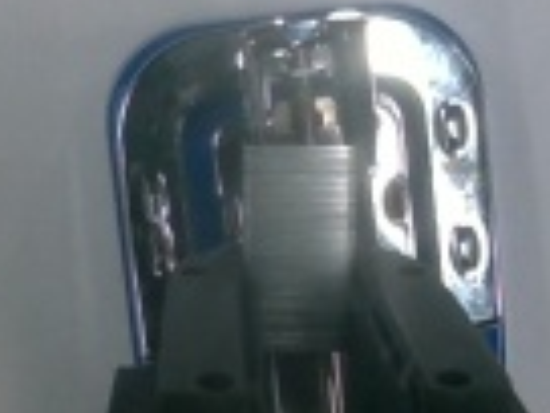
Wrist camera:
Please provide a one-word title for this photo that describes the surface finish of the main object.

Shiny

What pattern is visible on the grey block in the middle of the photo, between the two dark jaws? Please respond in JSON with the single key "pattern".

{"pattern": "fine parallel horizontal lines"}

The stapler at (454, 212) is less than 20cm from camera, true?

Yes.

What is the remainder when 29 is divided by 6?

The remainder is 5.

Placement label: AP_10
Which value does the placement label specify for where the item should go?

AP_10

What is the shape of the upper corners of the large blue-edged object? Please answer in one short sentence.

The upper corners are rounded.

